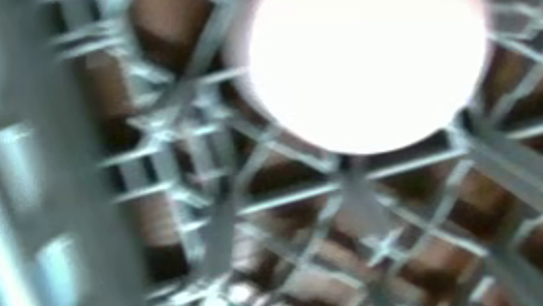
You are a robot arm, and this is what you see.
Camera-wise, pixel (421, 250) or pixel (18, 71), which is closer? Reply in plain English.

In the comparison between pixel (421, 250) and pixel (18, 71), the closer to the camera is pixel (18, 71).

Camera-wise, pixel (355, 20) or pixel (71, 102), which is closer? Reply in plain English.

In the comparison between pixel (355, 20) and pixel (71, 102), the closer to the camera is pixel (355, 20).

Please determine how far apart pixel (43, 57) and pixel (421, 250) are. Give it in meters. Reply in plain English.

From pixel (43, 57) to pixel (421, 250) it is 0.175 m.

